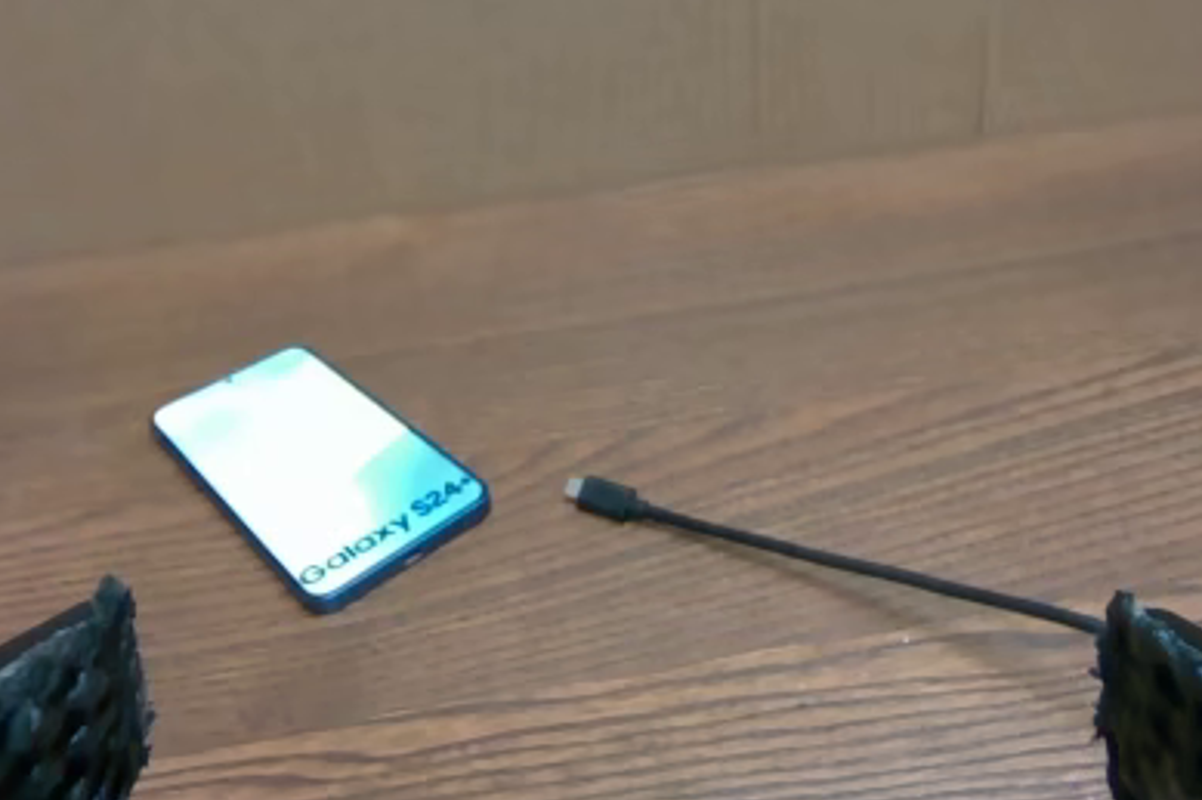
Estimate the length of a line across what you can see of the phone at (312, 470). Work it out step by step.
Actual span ≈ 7.3 cm
Opposite edges: (244, 530), (384, 409)
Span in pixels = √((384 - 244)² + (530 - 409)²) = 185 px
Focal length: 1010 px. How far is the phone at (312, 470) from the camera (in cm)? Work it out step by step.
Distance = focal length × actual span / span in pixels = 1010 × 7.3 / 185 = 39.9 cm
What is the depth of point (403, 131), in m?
0.608
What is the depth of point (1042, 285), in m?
0.480
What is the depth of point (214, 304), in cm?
53.8
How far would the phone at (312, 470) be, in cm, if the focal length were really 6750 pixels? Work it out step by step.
Distance = focal length × actual span / span in pixels = 6750 × 7.3 / 185 = 266.4 cm
